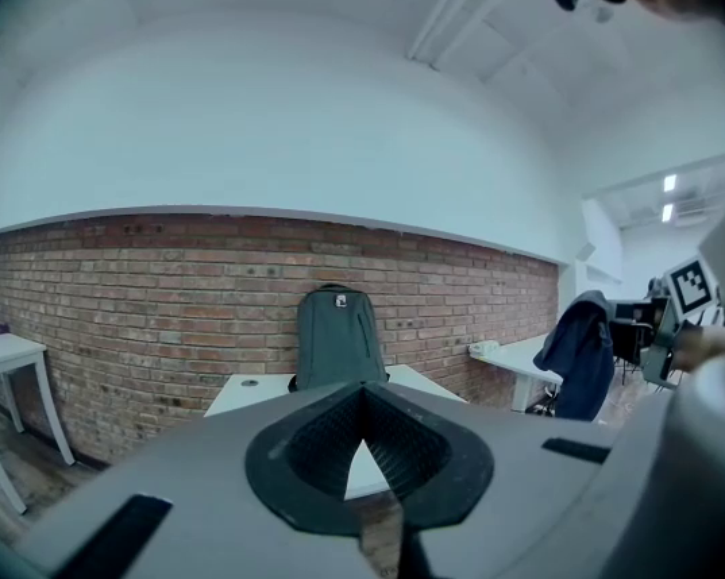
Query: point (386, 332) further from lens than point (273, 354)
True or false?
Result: true
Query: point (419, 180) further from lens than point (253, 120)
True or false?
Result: true
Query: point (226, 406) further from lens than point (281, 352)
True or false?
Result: false
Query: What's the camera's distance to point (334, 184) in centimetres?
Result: about 73.7 cm
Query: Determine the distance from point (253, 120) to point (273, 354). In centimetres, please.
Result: about 98.4 cm
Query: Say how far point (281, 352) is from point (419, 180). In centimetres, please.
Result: about 99.4 cm
